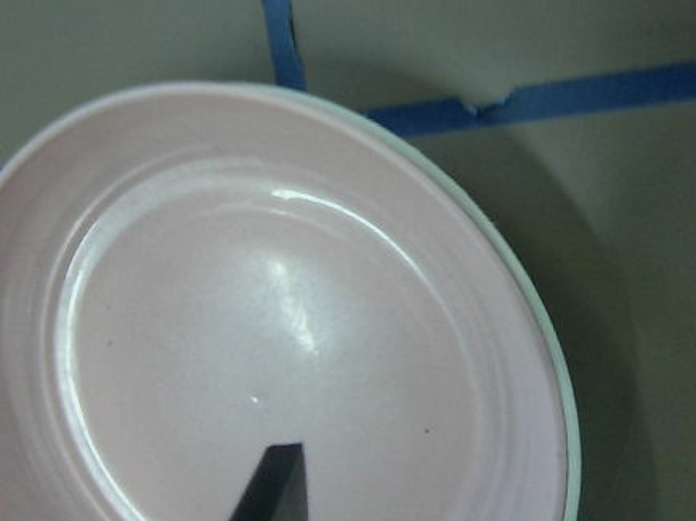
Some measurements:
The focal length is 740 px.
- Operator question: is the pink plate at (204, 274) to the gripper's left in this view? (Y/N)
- Y
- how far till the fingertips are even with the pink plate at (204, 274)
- 0.088 meters from the fingertips.
